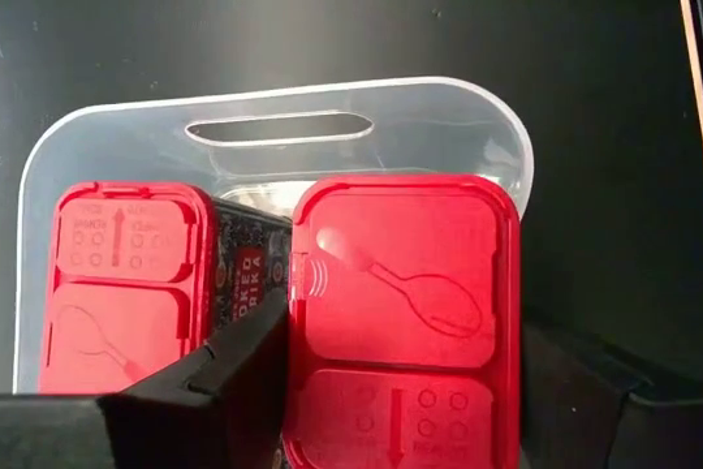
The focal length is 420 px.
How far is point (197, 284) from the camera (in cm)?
10.7
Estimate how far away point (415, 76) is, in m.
0.19
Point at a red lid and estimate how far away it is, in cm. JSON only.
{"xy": [404, 279], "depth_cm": 8.7}
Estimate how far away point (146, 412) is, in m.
0.04
